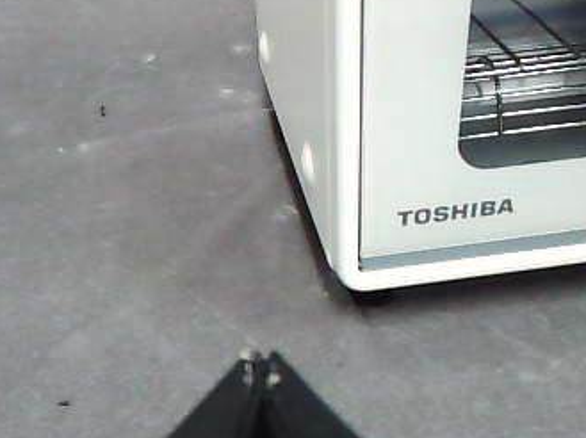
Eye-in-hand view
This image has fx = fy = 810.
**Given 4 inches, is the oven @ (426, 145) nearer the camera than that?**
No

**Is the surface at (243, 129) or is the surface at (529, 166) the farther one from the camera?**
The surface at (243, 129) is the more distant one.

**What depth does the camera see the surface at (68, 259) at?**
13.1 inches.

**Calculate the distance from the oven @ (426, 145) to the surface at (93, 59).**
Looks like 13.0 inches.

